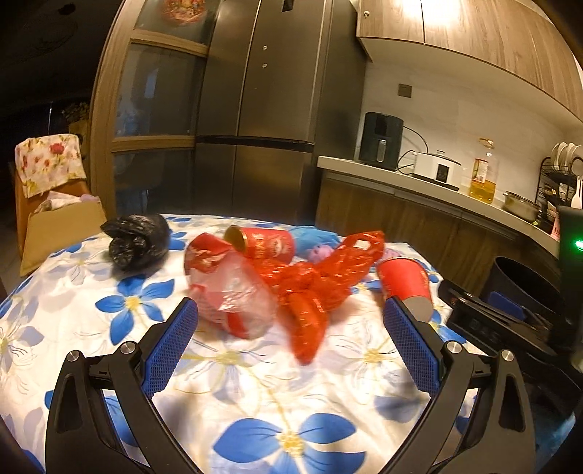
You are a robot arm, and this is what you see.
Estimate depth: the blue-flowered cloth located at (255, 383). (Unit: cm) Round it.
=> 15 centimetres
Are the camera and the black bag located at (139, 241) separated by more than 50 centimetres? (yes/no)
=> No
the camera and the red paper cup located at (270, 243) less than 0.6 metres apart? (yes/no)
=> Yes
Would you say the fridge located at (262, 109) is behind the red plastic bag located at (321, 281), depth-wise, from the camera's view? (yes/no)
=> Yes
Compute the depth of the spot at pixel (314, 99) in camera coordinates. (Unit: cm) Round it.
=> 75 centimetres
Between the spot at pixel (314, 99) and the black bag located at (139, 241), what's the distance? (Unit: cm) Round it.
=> 80 centimetres
